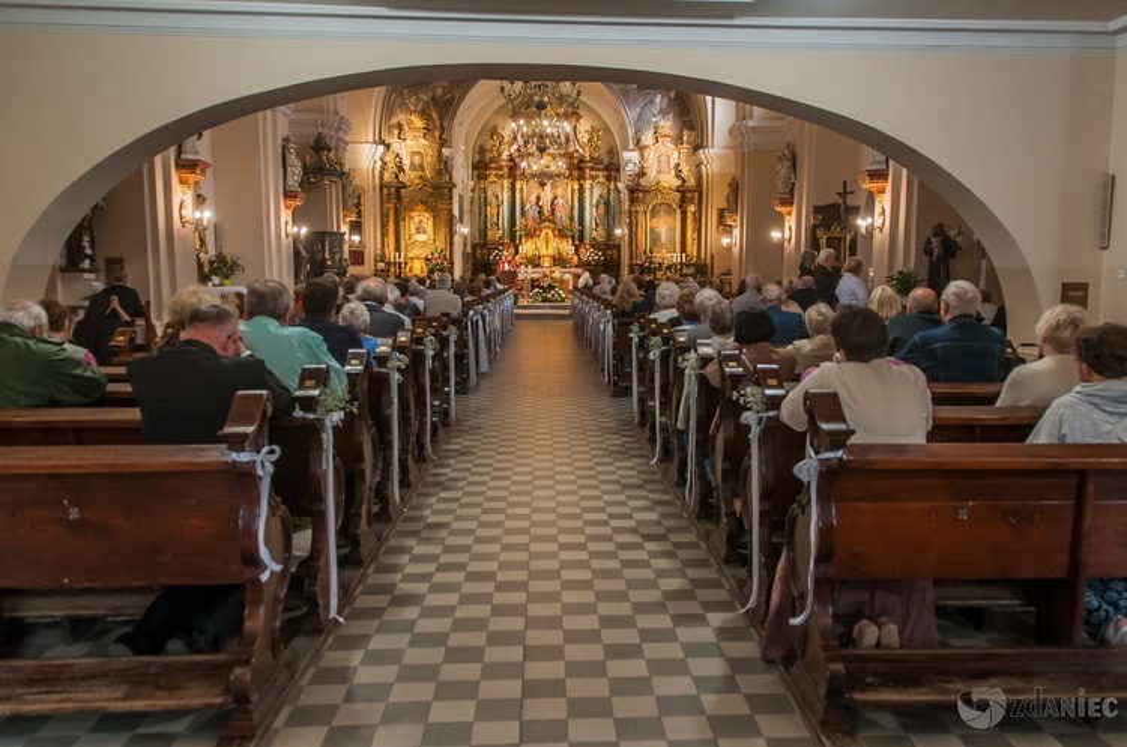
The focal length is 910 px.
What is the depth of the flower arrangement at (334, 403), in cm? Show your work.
Opposite edges: (317, 404), (356, 404)
True size ≈ 17.4 cm
Apparent size = 356 - 317 = 39 px
Depth = focal length * true size / apparent size = 910 * 17.4 / 39 = 406.0 cm
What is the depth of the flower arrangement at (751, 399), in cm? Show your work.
Opposite edges: (732, 398), (765, 398)
True size ≈ 14.4 cm
Apparent size = 765 - 732 = 33 px
Depth = focal length * true size / apparent size = 910 * 14.4 / 33 = 397.1 cm
